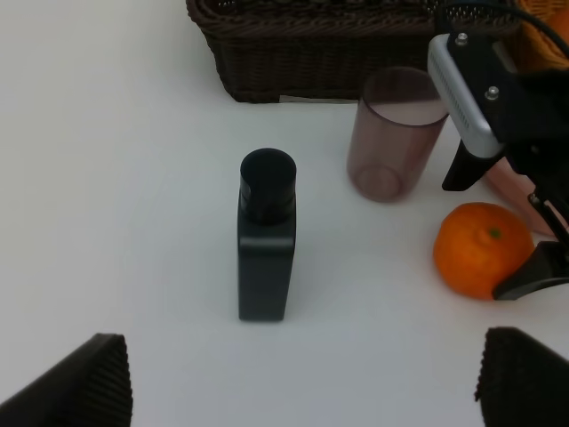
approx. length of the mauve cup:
11.5 cm
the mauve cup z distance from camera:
38.8 cm
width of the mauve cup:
6.2 cm
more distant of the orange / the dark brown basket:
the dark brown basket
